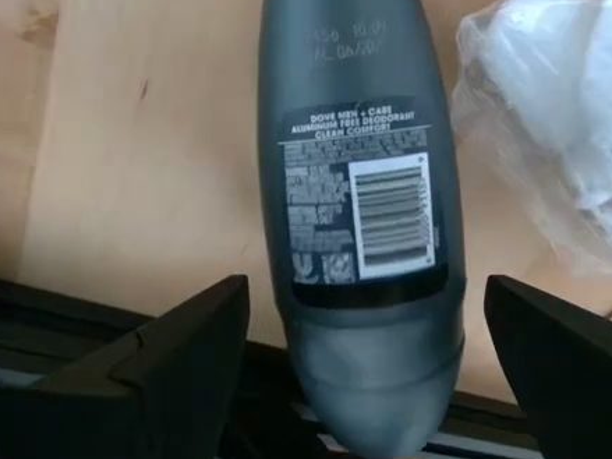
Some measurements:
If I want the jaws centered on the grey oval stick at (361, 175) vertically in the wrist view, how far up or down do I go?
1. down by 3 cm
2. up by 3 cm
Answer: 2
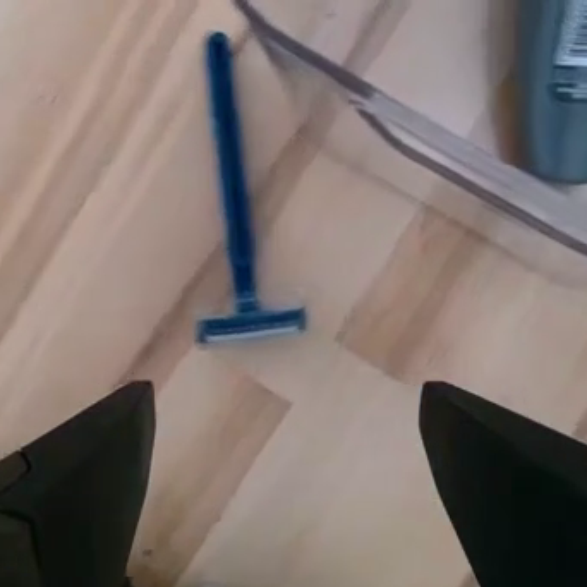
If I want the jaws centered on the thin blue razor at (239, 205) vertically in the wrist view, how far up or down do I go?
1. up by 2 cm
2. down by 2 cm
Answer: 1
